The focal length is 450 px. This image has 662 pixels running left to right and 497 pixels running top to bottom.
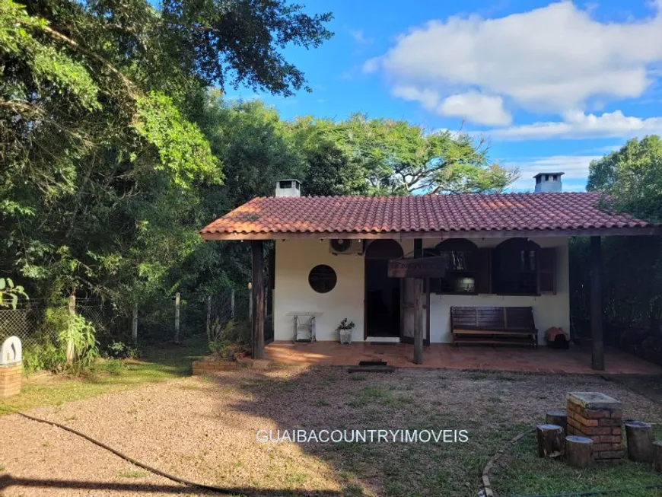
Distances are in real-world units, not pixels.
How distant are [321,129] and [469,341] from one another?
52.8ft

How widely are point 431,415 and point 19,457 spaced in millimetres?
4251

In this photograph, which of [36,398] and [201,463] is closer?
[201,463]

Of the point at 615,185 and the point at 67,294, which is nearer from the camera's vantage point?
the point at 615,185

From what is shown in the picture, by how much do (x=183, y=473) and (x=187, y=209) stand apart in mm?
9782

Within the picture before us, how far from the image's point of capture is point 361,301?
10.2 meters

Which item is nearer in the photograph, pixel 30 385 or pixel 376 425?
pixel 376 425

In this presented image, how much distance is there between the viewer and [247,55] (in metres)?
8.67

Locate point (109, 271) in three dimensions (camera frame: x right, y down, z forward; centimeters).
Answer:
(-451, 47, 912)

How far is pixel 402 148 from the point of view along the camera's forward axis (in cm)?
2342

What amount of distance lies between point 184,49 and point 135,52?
87cm

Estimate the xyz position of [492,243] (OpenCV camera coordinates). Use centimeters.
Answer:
(357, -10, 988)

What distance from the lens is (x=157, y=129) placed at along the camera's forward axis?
6008 mm

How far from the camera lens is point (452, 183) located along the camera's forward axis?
78.7ft

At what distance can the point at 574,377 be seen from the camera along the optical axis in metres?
7.24

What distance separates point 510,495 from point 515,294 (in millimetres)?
7044

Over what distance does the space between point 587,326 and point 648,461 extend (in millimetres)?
8160

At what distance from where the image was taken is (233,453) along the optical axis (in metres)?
4.21

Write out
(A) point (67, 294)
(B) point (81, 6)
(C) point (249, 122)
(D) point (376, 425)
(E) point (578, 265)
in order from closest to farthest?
(D) point (376, 425)
(B) point (81, 6)
(A) point (67, 294)
(E) point (578, 265)
(C) point (249, 122)

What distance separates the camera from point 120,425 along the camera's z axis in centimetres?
508

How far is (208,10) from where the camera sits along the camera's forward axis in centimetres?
627

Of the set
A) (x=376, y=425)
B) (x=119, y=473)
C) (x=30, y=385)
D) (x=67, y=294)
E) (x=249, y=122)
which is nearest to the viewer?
(x=119, y=473)

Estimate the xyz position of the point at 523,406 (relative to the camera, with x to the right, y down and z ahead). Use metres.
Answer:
(2.45, 2.00, 5.68)
